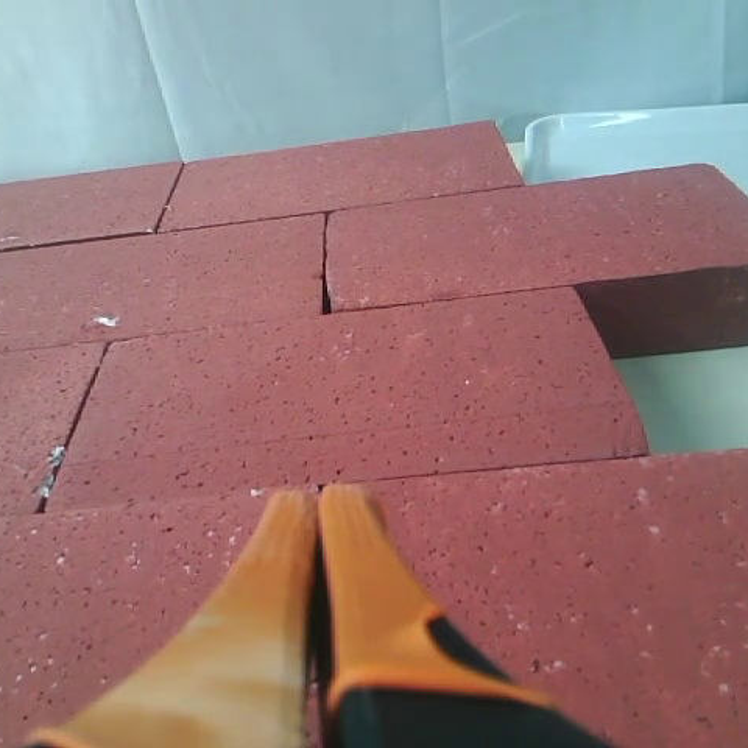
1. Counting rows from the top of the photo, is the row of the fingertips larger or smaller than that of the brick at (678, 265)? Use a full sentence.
The row number is larger for the fingertips.
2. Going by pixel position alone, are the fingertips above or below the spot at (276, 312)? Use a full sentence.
The fingertips appear below the spot at (276, 312) in the 2D image.
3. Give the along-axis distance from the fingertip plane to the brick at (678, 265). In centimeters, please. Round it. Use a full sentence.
To be level with the brick at (678, 265), the gripper must still advance 27 cm.
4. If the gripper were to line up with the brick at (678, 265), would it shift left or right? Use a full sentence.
For alignment with the brick at (678, 265), the direction of travel is right.
